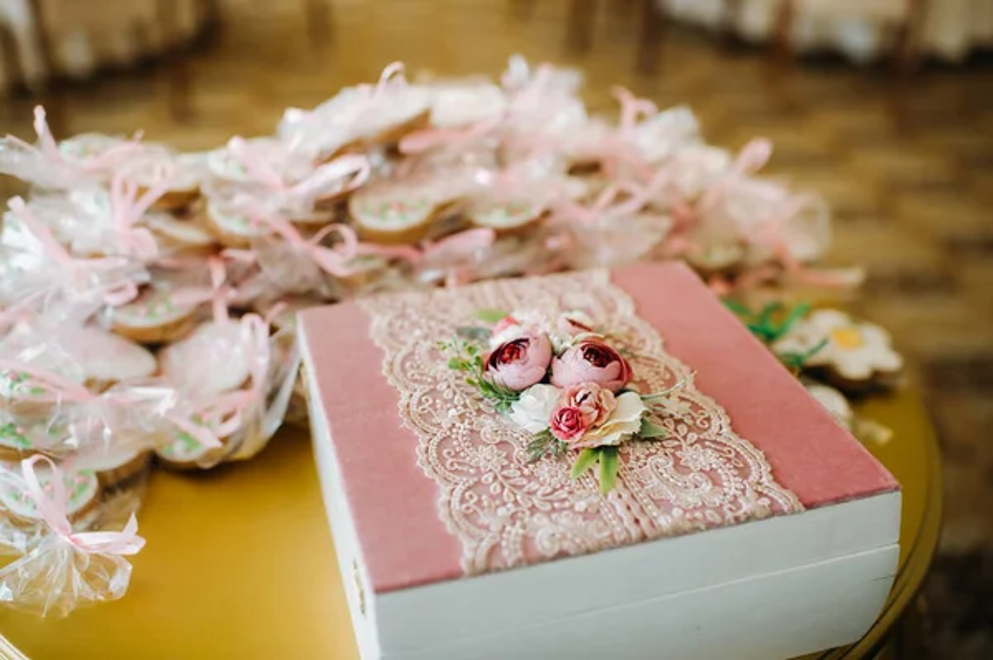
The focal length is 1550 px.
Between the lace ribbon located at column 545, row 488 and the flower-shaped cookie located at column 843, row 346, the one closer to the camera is the lace ribbon.
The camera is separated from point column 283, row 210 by 88 cm.
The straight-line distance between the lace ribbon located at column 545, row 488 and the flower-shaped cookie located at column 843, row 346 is 29 cm.
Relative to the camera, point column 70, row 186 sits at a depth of 90 cm.
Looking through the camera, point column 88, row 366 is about 82 cm away.
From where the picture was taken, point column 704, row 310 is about 84 cm away.
